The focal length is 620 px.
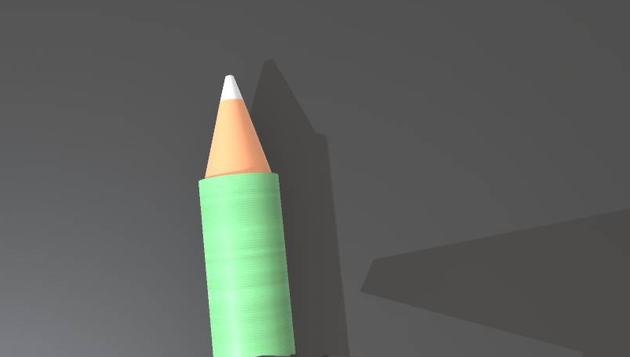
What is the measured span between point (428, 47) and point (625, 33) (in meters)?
0.042

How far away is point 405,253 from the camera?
0.132m

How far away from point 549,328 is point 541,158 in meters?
0.036

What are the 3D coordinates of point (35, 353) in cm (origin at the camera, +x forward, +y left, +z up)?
(13.4, 6.0, -3.8)

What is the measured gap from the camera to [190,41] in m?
0.139

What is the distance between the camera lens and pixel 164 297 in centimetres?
13.4

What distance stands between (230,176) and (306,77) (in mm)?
32

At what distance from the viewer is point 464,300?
0.429ft

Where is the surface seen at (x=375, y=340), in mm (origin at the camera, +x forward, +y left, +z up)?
(131, -13, -34)

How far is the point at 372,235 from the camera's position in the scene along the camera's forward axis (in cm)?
13.3

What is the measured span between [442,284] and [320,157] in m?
0.038

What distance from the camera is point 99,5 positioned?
14.1cm

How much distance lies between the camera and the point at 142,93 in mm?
138

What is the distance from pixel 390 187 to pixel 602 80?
5.1 cm

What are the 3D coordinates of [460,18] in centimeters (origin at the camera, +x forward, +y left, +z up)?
(13.6, -3.2, 3.5)

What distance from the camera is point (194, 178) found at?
13.6 cm

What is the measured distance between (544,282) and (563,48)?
0.166ft

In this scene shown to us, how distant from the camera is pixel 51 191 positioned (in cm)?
13.7
